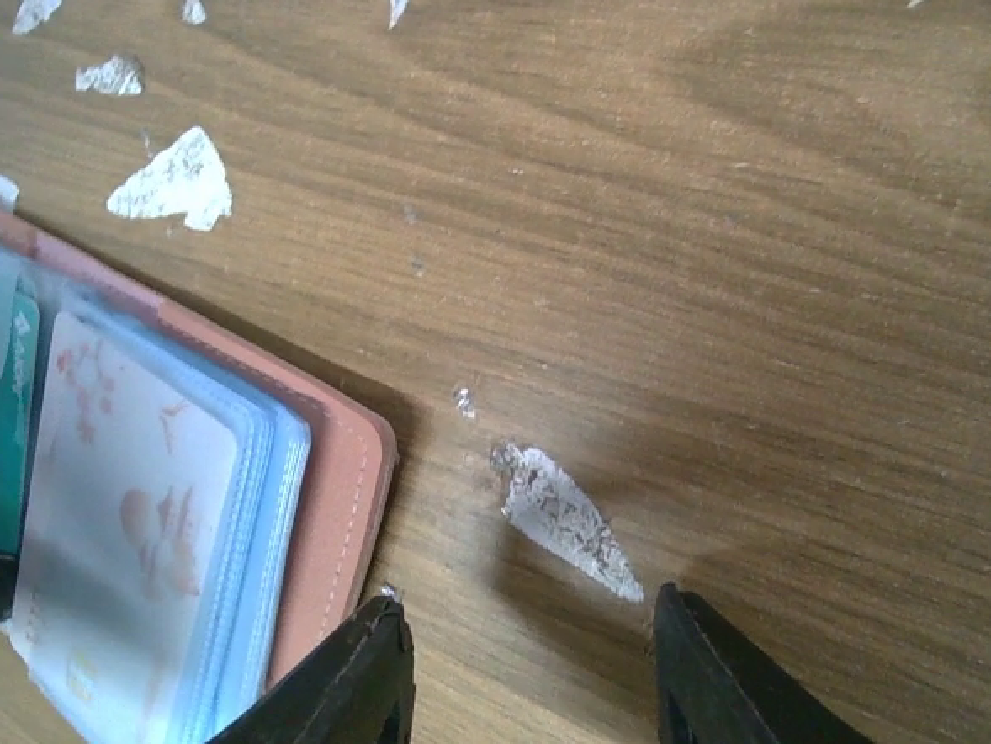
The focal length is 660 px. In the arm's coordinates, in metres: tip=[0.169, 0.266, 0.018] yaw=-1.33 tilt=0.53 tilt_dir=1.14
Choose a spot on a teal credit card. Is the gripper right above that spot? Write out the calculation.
Teal credit card: at (17, 379)
Spot straight below the gripper: (559, 606)
Gap right in the image ≈ -0.121 m
Gap up in the image ≈ 0.033 m
Image right, in the arm's axes = (cos(yaw), sin(yaw)) = (cos(-1.33), sin(-1.33)) = (0.238, -0.971)
Image up, in the arm's axes = (-sin(yaw), cos(yaw)) = (0.971, 0.238)
Move = gap right * image right + gap up * image up = -0.121 * (0.238, -0.971) + 0.033 * (0.971, 0.238) = (0.003, 0.125) m
Goal = tip + move = (0.169, 0.266) + (0.003, 0.125) = (0.172, 0.391) m
Distance to move = sqrt(0.003^2 + 0.125^2) = 0.125 m
Lined up (within 0.02 m)? 0.125 >= 0.02, so no
